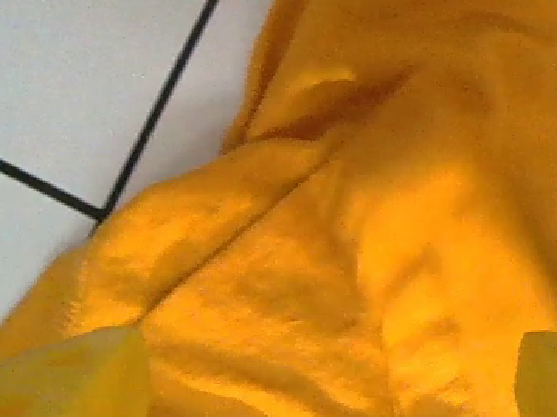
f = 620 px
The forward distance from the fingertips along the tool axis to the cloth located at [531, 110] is 4.3 inches.
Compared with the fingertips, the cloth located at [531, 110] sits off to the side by 2.5 inches to the right.
